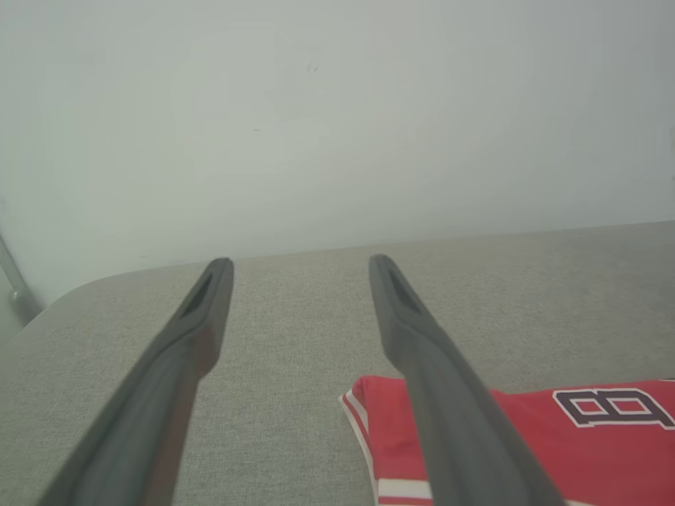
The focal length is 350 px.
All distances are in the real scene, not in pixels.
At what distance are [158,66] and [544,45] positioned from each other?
0.655 meters

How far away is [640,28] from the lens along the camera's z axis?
584 millimetres

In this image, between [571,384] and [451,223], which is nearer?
[571,384]

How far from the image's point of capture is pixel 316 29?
0.540 meters

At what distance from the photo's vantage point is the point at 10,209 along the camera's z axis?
61.6cm

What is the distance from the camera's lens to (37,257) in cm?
67.3

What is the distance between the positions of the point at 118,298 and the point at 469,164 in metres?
0.625

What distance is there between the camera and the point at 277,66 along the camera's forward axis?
1.829ft

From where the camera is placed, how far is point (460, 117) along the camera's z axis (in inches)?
24.52

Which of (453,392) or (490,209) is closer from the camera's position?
(453,392)

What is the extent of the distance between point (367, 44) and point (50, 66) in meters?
0.526

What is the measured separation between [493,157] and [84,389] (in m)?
0.708

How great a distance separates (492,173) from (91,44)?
73.8 centimetres

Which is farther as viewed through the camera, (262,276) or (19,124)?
(19,124)

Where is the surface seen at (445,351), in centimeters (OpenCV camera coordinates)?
(2.3, 2.1, 7.3)

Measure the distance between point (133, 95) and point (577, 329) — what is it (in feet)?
2.286

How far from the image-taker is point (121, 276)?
1.603 ft

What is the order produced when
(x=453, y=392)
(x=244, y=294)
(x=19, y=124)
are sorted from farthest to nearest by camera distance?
(x=19, y=124), (x=244, y=294), (x=453, y=392)

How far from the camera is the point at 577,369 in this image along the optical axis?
28.3 centimetres

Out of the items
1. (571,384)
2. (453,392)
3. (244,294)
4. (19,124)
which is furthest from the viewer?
(19,124)

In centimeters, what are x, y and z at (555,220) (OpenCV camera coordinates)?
(45.5, -6.9, 73.3)

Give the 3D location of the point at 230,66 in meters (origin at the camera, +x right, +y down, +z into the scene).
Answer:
(-0.177, -0.311, 0.550)

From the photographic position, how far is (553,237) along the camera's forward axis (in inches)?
19.62
